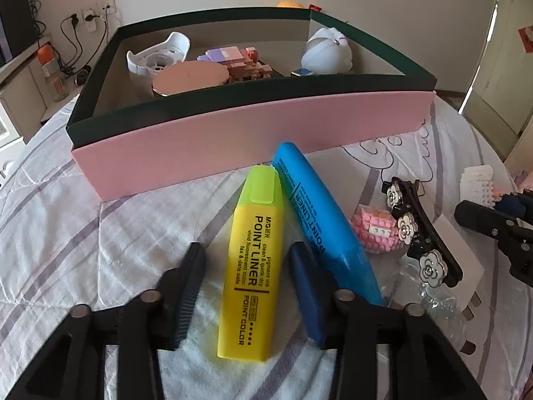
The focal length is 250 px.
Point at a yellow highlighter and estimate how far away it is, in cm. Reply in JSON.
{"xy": [253, 263], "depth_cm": 9.9}
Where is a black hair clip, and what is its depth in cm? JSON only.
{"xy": [439, 266], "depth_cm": 6.8}
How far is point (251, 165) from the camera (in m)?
0.155
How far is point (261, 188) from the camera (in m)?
0.121
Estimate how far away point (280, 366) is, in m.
0.082
